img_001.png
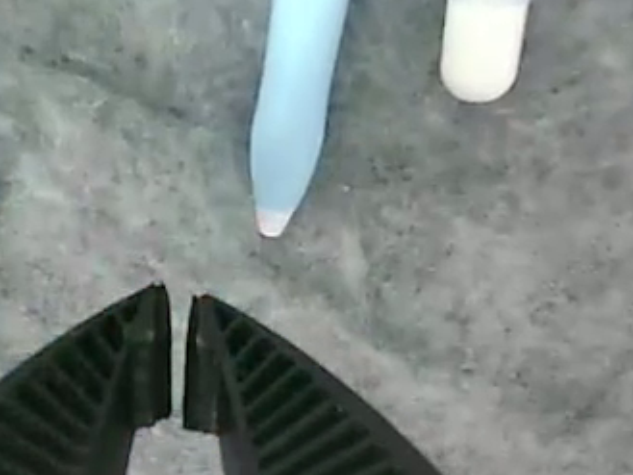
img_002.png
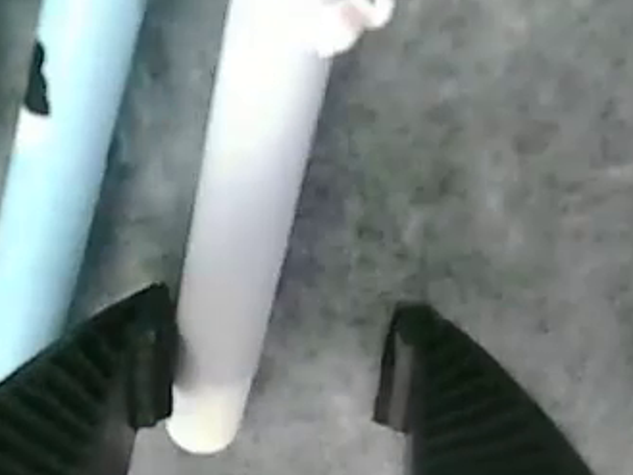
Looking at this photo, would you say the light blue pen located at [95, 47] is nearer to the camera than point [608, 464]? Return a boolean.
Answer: true
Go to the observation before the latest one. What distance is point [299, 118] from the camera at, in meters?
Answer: 0.132
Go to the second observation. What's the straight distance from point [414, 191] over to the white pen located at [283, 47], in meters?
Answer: 0.029
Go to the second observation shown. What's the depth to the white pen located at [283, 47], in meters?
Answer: 0.090
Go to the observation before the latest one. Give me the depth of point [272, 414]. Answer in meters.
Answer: 0.108
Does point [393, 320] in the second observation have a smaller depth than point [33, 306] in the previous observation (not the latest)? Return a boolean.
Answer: true
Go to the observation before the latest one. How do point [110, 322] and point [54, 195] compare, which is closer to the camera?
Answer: point [110, 322]
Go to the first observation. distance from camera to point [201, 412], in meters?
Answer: 0.125
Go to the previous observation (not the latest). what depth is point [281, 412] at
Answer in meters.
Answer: 0.109
